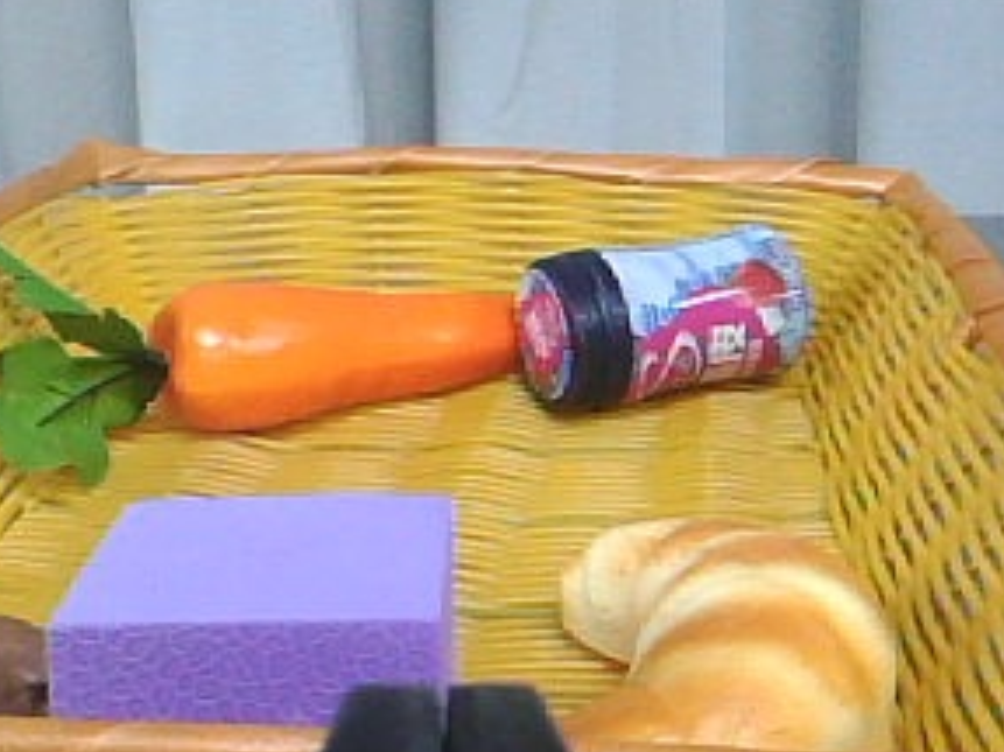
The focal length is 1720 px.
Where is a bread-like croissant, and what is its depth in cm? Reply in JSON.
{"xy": [750, 634], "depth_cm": 30.5}
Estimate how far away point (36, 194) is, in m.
0.533
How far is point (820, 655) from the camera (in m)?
0.306
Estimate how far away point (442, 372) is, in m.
0.523
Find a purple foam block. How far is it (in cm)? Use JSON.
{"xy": [229, 610], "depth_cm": 25.9}
